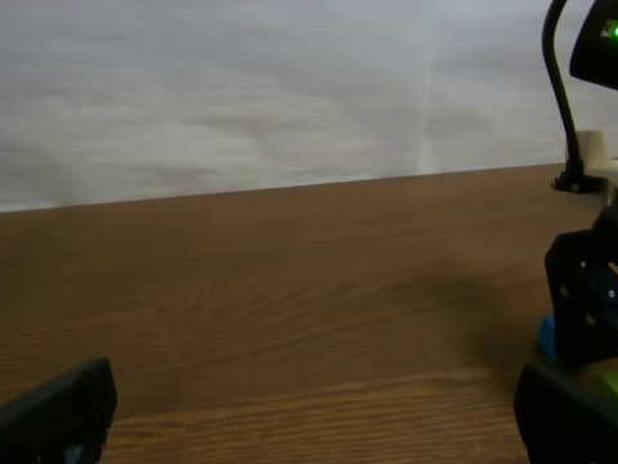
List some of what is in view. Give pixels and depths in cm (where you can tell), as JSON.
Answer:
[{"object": "pale wall", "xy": [229, 89], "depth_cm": 56.5}, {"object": "blue cube", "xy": [546, 338]}]

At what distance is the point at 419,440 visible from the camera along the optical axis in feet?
0.884

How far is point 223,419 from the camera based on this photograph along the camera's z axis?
0.949 ft

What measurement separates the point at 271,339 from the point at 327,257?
0.452 feet

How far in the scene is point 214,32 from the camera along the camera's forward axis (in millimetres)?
527

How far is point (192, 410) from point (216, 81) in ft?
1.378

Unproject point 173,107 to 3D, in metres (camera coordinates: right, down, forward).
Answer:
(-0.184, -0.169, 0.565)

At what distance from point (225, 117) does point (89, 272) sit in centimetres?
27.1

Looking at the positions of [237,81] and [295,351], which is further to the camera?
[237,81]

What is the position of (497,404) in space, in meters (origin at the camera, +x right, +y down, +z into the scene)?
(0.132, 0.121, 0.290)

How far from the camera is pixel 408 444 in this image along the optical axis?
0.267 meters

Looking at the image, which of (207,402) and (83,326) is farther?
(83,326)

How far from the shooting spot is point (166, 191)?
62.2cm

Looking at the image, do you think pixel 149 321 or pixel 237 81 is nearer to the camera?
pixel 149 321

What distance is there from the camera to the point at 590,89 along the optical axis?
628 mm

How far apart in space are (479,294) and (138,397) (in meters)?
0.309

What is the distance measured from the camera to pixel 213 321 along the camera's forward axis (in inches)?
14.91

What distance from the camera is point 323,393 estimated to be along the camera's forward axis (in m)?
0.304
